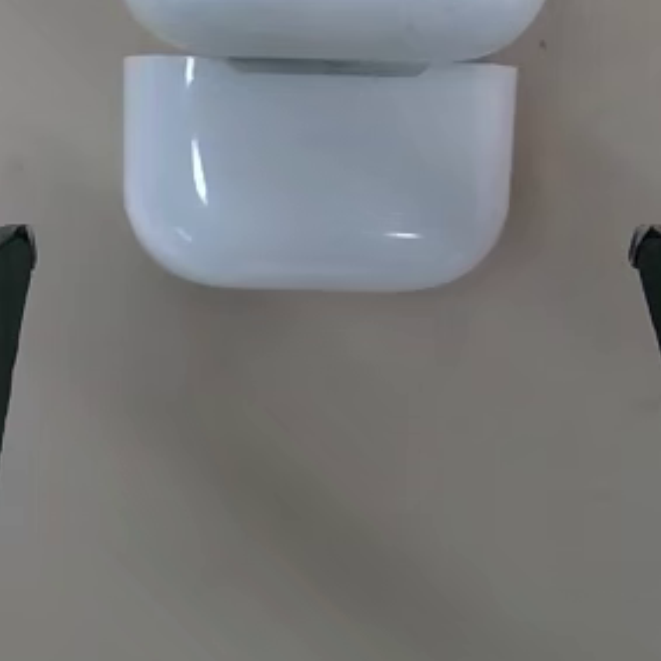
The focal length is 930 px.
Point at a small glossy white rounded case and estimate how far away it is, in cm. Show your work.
Position in the image: (328, 150)
Opposite edges: (127, 81), (515, 81)
Span in pixels = 515 − 127 = 388 px
Physical span ≈ 4.8 cm
Distance from the camera = focal length × physical span ÷ span in pixels = 930 × 4.8 ÷ 388 = 11.5 cm
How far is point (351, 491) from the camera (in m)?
0.132
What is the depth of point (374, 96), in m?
0.113
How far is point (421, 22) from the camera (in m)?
0.105
